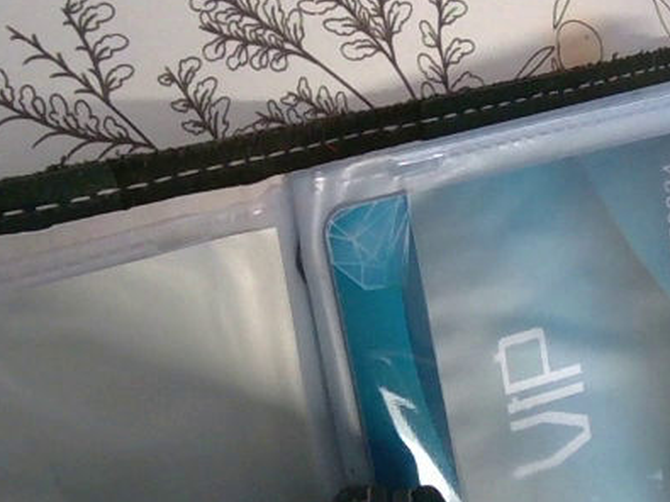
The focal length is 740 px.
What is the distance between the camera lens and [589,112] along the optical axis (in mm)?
95

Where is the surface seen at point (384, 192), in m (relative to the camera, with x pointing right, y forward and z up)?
(0.006, 0.088, 0.007)

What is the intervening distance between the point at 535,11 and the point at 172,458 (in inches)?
3.17

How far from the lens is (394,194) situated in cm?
8.8

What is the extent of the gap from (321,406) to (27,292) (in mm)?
36

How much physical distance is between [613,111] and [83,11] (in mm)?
66

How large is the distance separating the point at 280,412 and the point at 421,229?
0.093ft

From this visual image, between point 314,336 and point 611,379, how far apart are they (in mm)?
42

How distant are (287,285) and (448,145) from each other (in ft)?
0.086

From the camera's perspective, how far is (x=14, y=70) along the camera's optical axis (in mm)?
81

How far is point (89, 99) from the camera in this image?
0.276 ft

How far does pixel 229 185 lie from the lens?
0.292 ft

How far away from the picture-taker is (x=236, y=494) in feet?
0.293

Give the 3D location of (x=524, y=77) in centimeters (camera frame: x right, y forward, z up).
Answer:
(2.8, 10.8, 2.6)

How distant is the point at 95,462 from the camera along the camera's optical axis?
8.3 centimetres

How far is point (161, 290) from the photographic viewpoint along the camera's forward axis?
0.275 feet

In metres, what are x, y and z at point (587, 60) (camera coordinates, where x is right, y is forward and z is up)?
(0.040, 0.113, 0.030)

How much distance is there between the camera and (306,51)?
94 millimetres
